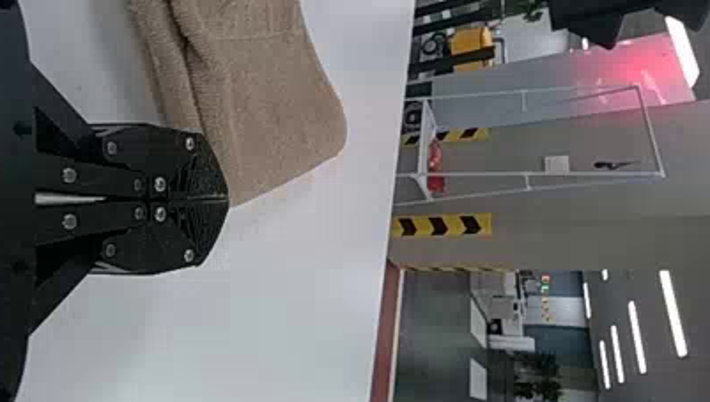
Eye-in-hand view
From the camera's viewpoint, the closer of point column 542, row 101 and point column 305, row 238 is point column 305, row 238.
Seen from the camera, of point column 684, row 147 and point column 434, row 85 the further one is point column 434, row 85.
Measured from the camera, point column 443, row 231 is 7.5 ft away.
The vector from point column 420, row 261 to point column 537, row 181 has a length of 3.4 ft.
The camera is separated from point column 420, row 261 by 9.4 ft.
